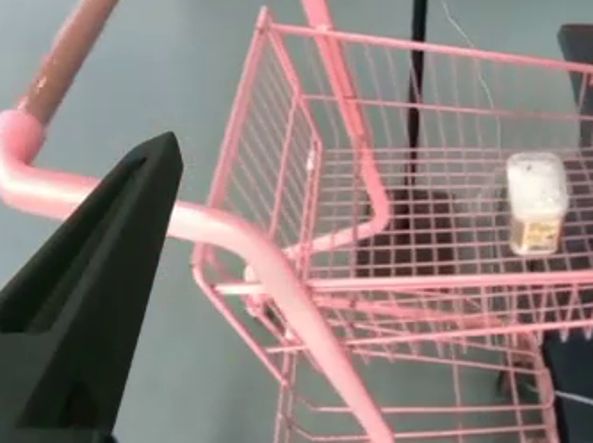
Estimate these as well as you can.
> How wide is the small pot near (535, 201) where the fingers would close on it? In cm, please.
6.3 cm
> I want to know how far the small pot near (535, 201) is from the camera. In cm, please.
62.6 cm
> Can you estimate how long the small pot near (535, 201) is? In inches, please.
4.7 in
